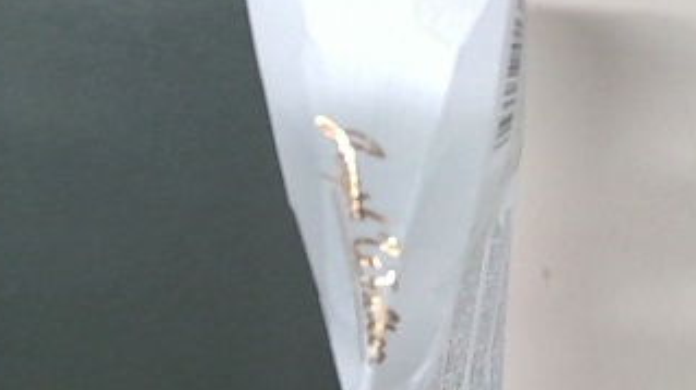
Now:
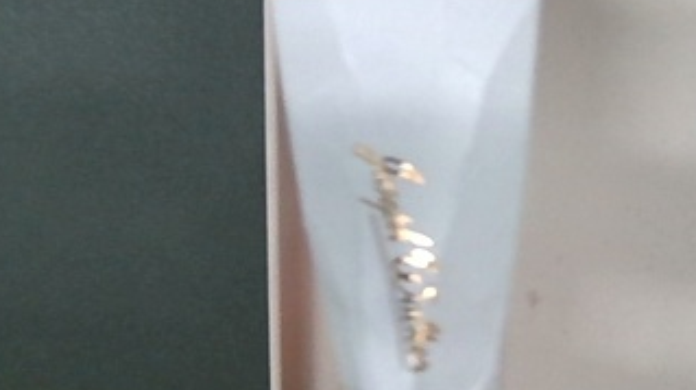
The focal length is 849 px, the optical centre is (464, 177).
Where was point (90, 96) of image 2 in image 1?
[216, 145]
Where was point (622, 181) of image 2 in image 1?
[603, 188]
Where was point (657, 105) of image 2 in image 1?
[625, 133]
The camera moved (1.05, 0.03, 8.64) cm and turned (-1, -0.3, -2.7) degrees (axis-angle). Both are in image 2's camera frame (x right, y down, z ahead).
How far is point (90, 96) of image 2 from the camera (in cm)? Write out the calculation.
Match in image 1: (216, 145)
Lens distortion: small
With the camera's turn undone = (216, 145) rotated by (1, 0.3, 2.7) degrees = (223, 119)
Disparity in x = 223 - 90 = 133 px
Pixels from centre = 223 - 464 = -241 px
Depth = (focal length · move right - pixels from centre · move ahead) / disparity = (849 · 1.05 - (-241) · 8.64) / 133 = (891.45 - (-2082.24)) / 133 = 2973.69 / 133 = 22.4 cm
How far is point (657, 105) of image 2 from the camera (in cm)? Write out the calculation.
Match in image 1: (625, 133)
Lens distortion: small
With the camera's turn undone = (625, 133) rotated by (1, 0.3, 2.7) degrees = (632, 126)
Disparity in x = 632 - 657 = -25 px
Pixels from centre = 632 - 464 = 168 px
Depth = (focal length · move right - pixels from centre · move ahead) / disparity = (849 · 1.05 - 168 · 8.64) / (-25) = (891.45 - 1451.52) / (-25) = -560.07 / (-25) = 22.4 cm
